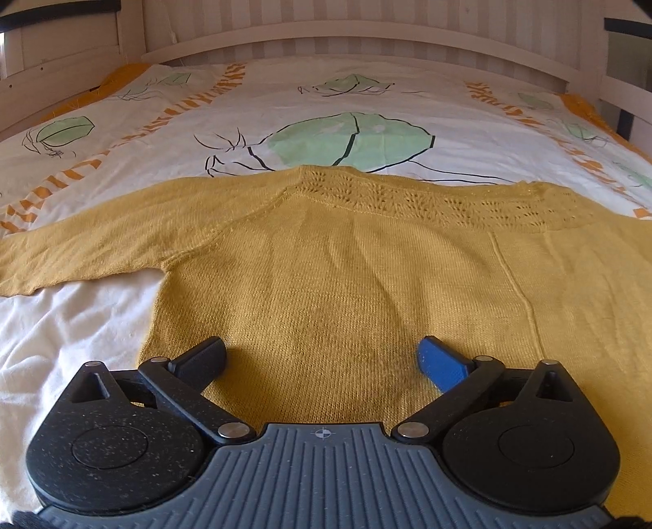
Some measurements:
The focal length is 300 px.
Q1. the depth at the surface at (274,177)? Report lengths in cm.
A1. 27.5

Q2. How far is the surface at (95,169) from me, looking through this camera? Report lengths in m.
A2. 0.343

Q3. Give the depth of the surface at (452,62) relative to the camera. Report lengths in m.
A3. 0.871

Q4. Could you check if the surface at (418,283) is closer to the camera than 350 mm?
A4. Yes.

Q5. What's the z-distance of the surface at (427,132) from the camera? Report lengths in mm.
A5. 391

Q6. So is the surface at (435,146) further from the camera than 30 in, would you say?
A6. No.

